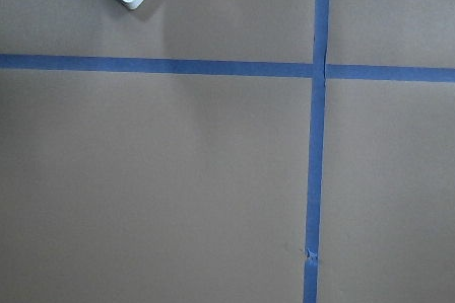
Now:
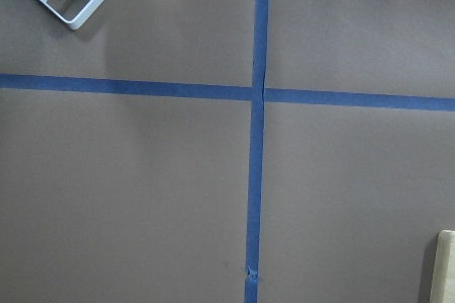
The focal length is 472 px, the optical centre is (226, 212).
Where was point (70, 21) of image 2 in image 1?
[129, 0]
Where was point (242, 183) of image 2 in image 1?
[302, 163]
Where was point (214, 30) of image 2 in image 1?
[274, 5]
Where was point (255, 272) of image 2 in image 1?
[315, 254]
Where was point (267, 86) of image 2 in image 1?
[329, 62]
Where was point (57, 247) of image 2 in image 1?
[117, 228]
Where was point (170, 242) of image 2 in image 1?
[228, 224]
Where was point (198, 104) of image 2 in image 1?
[257, 83]
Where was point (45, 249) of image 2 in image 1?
[105, 230]
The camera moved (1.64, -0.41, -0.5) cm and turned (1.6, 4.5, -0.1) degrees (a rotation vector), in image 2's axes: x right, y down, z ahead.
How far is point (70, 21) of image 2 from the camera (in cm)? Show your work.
In image 1: (129, 0)
Lens distortion: small
Without the rotation = (129, 0) rotated by (-1.6, -4.5, 0.1) degrees = (91, 12)
Disparity in x = 91 - 70 = 21 px
Pixels from centre = 91 - 226 = -135 px
Depth = (focal length · move right - pixels from centre · move ahead) / disparity = (472 · 1.64 - (-135) · (-0.5)) / 21 = (774.08 - 67.5) / 21 = 706.58 / 21 = 33.6 cm
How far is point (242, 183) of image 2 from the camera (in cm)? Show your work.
In image 1: (302, 163)
Lens distortion: small
Without the rotation = (302, 163) rotated by (-1.6, -4.5, 0.1) degrees = (264, 177)
Disparity in x = 264 - 242 = 22 px
Pixels from centre = 264 - 226 = 38 px
Depth = (focal length · move right - pixels from centre · move ahead) / disparity = (472 · 1.64 - 38 · (-0.5)) / 22 = (774.08 - (-19)) / 22 = 793.08 / 22 = 36.0 cm
